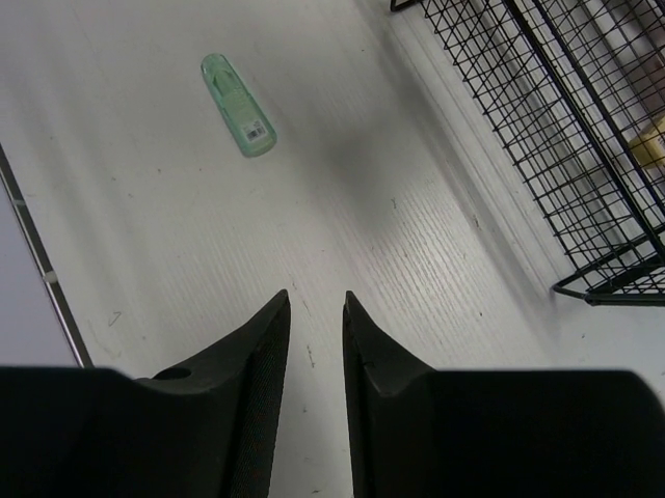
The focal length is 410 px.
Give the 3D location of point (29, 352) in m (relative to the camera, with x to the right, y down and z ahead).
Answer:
(-0.220, 0.070, 0.292)

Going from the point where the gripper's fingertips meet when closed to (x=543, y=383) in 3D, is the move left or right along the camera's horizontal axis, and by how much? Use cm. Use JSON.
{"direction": "right", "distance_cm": 2.4}

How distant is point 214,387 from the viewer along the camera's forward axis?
64 millimetres

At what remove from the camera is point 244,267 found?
0.296 meters

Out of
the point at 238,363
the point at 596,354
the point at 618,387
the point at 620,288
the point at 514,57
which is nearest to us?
the point at 618,387

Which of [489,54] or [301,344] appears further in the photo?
[489,54]

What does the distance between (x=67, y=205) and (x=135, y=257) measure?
6.8cm

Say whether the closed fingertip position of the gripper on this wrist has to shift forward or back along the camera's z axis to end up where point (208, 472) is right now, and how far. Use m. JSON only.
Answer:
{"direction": "back", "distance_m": 0.087}

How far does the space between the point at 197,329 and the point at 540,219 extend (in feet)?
0.860

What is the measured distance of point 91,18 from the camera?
1.046 ft

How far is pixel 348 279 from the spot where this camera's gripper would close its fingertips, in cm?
14.6

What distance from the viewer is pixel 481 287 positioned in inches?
11.50

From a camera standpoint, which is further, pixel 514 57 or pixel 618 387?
pixel 514 57

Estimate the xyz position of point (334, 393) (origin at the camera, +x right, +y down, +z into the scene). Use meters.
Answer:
(0.001, 0.098, 0.286)

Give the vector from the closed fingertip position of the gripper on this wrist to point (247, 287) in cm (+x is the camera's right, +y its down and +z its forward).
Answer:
(-5.5, 0.7, 14.5)

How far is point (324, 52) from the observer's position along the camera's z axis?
0.313 m

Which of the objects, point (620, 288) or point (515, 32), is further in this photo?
point (515, 32)

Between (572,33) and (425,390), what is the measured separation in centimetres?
37.2

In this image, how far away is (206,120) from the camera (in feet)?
1.012

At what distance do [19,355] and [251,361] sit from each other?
0.300 meters

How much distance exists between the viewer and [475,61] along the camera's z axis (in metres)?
0.307

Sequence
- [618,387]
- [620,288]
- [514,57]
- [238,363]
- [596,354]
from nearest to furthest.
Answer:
[618,387] < [238,363] < [620,288] < [596,354] < [514,57]

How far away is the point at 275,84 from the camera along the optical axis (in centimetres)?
31.1

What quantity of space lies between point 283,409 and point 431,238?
0.162 metres

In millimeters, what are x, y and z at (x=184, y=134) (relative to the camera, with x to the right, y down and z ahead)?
(-113, -92, 308)

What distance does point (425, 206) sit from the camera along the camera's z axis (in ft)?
0.981

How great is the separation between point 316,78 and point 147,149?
0.459ft
